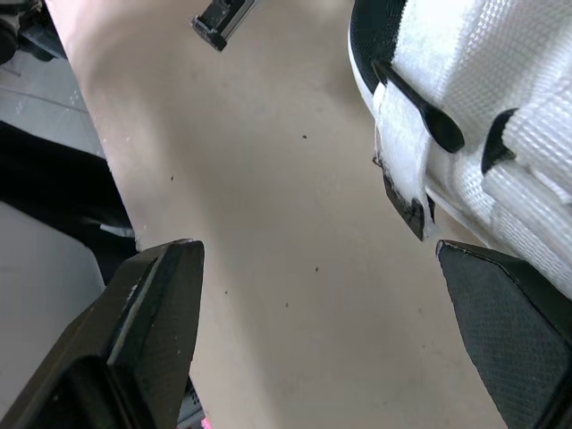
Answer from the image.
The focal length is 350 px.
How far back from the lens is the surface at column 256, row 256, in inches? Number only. 6.6
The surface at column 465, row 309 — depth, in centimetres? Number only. 8.8
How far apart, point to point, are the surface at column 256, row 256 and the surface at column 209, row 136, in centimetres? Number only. 7.7
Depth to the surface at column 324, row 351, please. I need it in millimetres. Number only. 143
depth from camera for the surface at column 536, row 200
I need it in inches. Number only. 2.4
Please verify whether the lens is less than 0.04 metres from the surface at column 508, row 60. Nope.
